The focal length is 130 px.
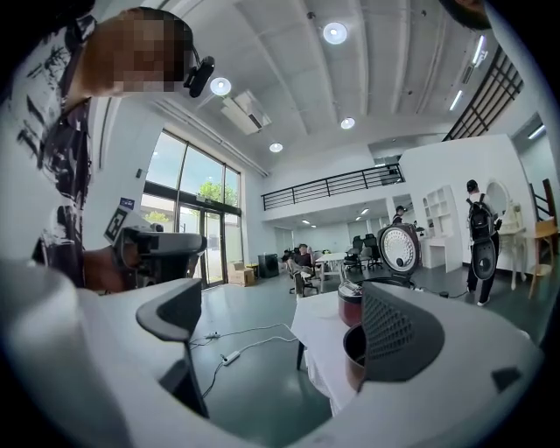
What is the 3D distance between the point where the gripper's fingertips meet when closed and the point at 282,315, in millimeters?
2343

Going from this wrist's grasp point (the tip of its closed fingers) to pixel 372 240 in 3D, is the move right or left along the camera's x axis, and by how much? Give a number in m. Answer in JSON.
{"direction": "right", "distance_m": 3.287}

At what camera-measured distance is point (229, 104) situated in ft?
9.957

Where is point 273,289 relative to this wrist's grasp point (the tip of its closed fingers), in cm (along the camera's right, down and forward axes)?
(-14.3, 182.0, 319.8)

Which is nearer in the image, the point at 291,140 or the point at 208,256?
the point at 208,256

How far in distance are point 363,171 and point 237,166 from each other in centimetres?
513.6

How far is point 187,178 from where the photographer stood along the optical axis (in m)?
3.393

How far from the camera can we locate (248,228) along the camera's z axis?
513.9 cm

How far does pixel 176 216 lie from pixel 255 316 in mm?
3116

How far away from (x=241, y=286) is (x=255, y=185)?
4.297 m

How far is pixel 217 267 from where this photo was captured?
398.5 centimetres

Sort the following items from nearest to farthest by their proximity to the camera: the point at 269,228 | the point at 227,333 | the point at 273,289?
the point at 227,333 < the point at 273,289 < the point at 269,228

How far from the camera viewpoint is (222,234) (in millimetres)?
4372

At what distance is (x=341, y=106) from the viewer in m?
4.145

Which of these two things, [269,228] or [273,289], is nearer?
[273,289]

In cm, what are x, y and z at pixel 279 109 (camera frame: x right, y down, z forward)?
(2.2, -424.7, 424.6)

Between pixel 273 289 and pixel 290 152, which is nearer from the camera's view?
pixel 273 289

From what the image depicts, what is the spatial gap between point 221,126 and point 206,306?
5481 millimetres

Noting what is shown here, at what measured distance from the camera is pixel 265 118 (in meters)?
3.906

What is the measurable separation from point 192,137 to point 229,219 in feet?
10.039

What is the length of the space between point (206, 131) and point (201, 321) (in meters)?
4.811

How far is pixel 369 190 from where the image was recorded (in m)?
4.391

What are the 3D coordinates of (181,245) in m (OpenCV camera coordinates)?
(-0.137, 0.037, 0.160)

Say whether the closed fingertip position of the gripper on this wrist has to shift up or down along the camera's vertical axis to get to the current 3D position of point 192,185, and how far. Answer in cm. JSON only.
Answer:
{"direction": "up", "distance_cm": 110.1}

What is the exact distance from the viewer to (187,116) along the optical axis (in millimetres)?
2682

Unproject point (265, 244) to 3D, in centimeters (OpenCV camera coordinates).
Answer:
(-62.5, 116.3, 604.4)

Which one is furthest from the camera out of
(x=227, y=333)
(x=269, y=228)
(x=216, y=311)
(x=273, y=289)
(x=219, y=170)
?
(x=269, y=228)
